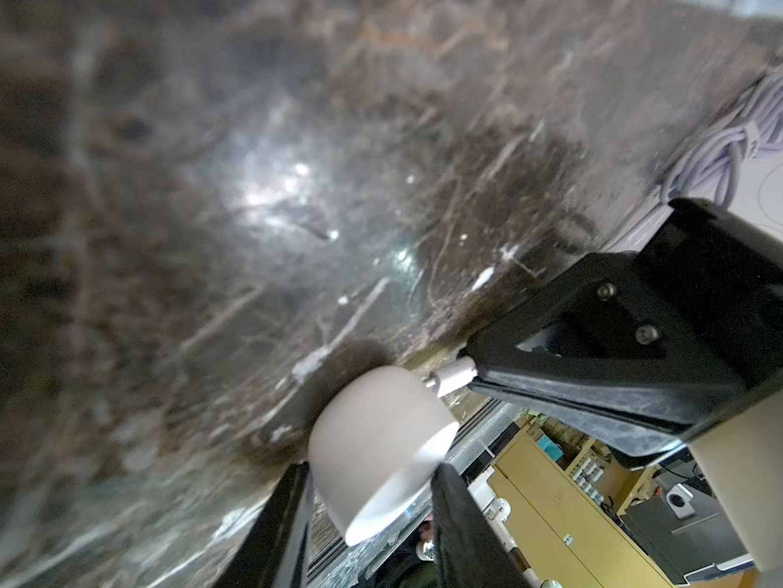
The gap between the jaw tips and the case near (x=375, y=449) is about 2.5 cm.
